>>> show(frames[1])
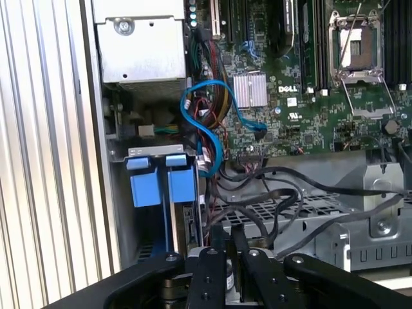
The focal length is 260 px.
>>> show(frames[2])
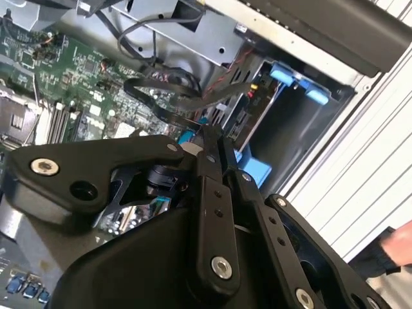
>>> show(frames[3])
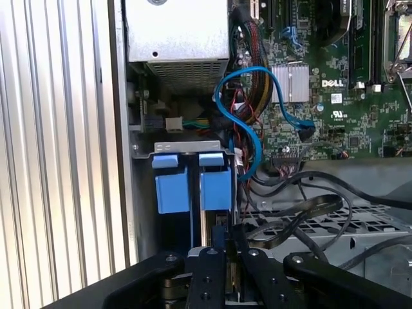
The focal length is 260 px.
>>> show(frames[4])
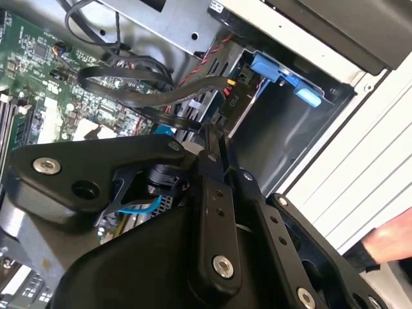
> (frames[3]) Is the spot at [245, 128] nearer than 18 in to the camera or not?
yes
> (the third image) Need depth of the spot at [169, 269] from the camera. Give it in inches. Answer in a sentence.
The depth of the spot at [169, 269] is 3.8 in.
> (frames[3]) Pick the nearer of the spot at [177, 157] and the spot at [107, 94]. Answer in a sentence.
Of the spot at [107, 94] and the spot at [177, 157], the one nearer the lens is the spot at [177, 157].
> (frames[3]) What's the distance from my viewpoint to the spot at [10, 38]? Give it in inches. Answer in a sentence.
Looking through the camera, the spot at [10, 38] is about 11.9 in away.
